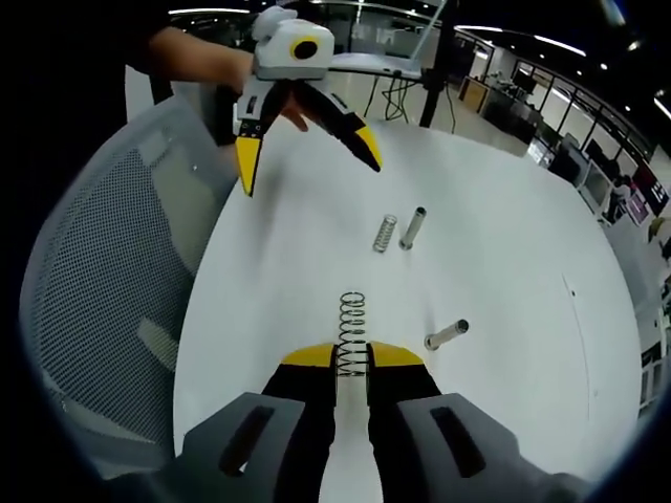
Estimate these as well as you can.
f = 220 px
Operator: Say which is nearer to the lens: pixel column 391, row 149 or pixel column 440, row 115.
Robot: Pixel column 391, row 149
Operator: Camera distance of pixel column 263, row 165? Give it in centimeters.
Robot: 33.3 cm
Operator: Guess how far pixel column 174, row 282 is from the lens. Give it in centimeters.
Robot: 19.7 cm
